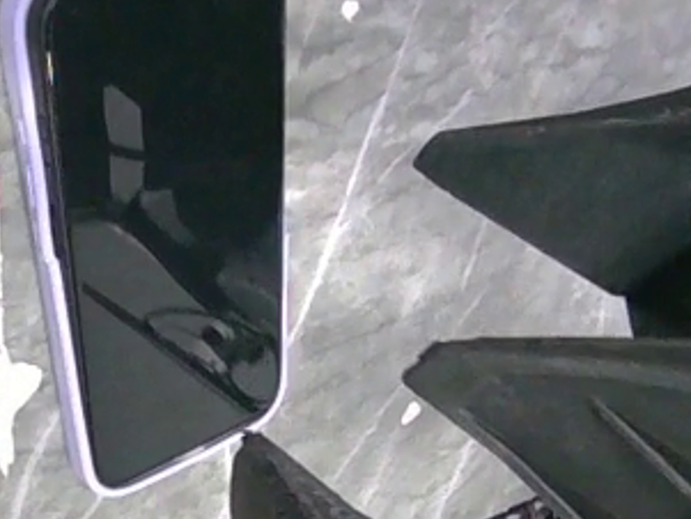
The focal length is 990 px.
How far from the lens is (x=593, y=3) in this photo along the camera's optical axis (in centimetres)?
38.8

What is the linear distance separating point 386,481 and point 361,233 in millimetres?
112

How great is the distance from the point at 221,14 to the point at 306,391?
0.145 meters

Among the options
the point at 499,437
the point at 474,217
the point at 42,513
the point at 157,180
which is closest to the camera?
the point at 499,437

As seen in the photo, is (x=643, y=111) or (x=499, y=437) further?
(x=643, y=111)

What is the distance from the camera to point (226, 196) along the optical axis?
0.271 metres

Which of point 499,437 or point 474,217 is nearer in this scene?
point 499,437

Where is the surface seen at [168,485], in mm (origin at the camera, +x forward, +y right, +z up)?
(313, -57, -73)

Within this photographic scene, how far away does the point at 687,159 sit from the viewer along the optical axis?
0.958 ft

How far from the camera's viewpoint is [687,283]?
0.993ft

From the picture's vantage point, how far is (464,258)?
384 millimetres

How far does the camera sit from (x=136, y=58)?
0.236m

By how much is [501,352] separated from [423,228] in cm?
15.1

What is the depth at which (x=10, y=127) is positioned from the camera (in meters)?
0.234

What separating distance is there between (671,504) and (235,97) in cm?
13.8

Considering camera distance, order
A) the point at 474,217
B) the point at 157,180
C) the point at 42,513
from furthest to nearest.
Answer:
the point at 474,217, the point at 42,513, the point at 157,180

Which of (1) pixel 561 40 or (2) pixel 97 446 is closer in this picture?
(2) pixel 97 446

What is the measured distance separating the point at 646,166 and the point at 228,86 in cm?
11.5

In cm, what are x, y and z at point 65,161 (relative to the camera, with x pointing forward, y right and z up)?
(23.0, -6.6, 2.4)

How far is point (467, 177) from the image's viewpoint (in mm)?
296

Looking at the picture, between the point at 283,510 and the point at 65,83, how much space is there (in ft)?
0.480

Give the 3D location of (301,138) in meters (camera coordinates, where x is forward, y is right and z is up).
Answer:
(0.306, -0.014, 0.036)

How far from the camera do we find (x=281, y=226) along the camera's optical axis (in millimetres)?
289
